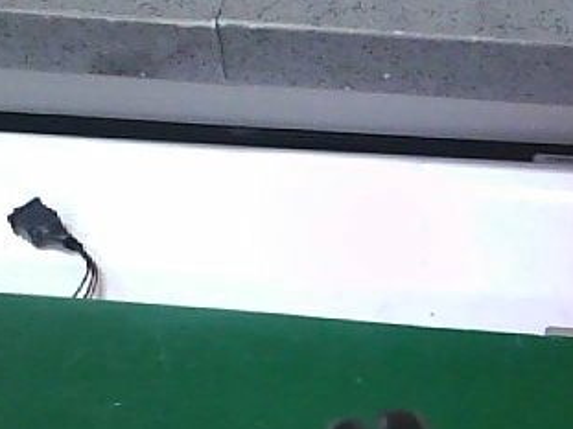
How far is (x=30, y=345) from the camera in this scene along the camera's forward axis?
38.1 centimetres

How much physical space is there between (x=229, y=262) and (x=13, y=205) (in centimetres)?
13.3

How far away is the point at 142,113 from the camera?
55.9 cm

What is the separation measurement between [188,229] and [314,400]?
183 millimetres

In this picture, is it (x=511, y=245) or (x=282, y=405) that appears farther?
(x=511, y=245)

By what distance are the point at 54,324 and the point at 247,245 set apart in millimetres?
136

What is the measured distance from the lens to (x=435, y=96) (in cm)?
48.5

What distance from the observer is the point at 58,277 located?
49.2 cm

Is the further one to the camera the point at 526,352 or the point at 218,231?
the point at 218,231

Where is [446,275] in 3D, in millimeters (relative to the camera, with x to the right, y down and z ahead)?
(84, 32, 470)

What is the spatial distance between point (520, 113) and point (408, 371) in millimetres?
205

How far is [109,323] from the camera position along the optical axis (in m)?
0.384

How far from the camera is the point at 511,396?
341 millimetres

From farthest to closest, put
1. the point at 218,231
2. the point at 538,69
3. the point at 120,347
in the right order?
the point at 218,231 > the point at 538,69 > the point at 120,347

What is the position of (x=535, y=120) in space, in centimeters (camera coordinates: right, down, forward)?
(14.1, -5.3, 50.2)

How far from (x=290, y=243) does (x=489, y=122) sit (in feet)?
0.441

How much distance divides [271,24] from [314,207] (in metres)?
0.104

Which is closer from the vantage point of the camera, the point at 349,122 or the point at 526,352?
the point at 526,352

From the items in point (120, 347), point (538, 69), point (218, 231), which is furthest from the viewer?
point (218, 231)

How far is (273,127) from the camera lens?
0.549 meters

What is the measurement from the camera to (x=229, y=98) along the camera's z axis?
0.532 m

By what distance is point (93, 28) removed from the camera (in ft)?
1.623

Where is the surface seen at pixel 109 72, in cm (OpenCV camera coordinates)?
(-9.7, -7.8, 51.7)
